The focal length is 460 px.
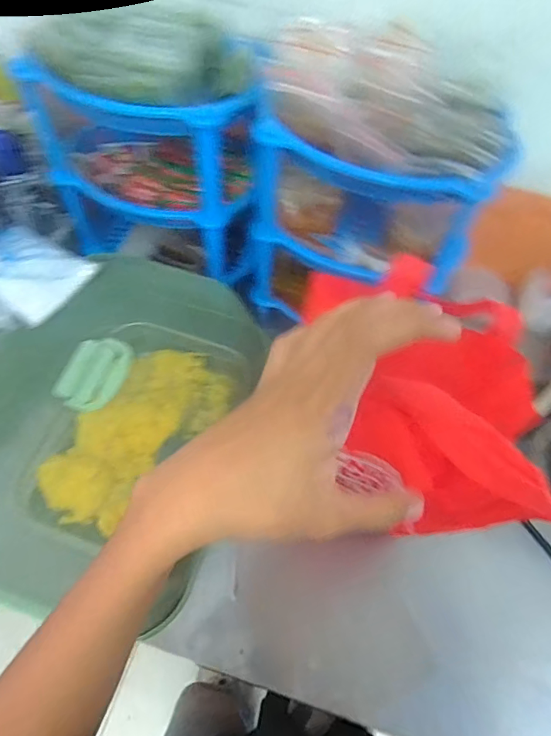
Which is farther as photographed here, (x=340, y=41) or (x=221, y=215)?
(x=221, y=215)

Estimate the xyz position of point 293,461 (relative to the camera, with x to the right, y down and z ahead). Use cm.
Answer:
(0.8, 4.2, 20.9)

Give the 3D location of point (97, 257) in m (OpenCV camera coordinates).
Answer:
(-0.236, -0.146, 0.612)

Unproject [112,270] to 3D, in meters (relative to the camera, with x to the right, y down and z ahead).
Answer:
(-0.220, -0.131, 0.622)

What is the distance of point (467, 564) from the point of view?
567mm

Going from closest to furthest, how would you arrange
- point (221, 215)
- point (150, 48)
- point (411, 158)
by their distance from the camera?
point (411, 158) → point (150, 48) → point (221, 215)

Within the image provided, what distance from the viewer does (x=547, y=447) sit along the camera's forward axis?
625 mm

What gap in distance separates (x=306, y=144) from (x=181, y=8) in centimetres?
23.9

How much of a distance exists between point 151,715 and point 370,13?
1396 mm

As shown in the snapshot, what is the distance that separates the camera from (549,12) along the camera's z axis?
48.2 centimetres

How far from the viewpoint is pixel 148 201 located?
2.046ft

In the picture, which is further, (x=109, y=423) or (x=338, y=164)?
(x=109, y=423)

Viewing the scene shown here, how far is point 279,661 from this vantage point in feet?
1.679

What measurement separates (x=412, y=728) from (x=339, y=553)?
7.19 inches

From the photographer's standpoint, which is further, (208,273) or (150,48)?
(208,273)

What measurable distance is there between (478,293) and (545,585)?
0.423 meters

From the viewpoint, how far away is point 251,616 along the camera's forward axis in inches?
20.87

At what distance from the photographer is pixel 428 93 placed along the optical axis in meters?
0.465

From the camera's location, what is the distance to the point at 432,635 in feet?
1.745

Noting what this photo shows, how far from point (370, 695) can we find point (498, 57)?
0.713m

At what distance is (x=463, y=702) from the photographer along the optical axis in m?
0.498

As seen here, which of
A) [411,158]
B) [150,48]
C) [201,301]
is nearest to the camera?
[411,158]

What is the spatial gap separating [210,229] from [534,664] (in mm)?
650
